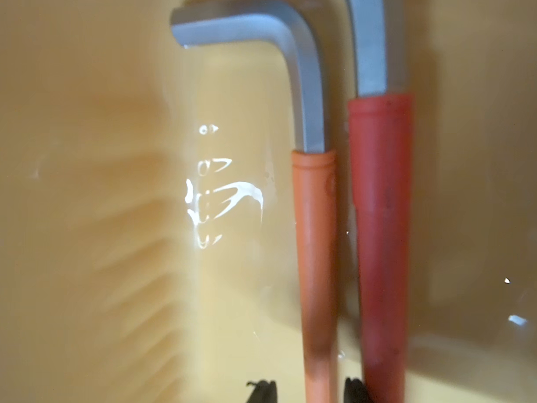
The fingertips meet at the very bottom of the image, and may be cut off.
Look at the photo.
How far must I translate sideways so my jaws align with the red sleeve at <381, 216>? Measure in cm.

right 1.5

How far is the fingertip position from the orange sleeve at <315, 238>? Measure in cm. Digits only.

5.1

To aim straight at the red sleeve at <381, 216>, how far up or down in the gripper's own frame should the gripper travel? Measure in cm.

up 6.0

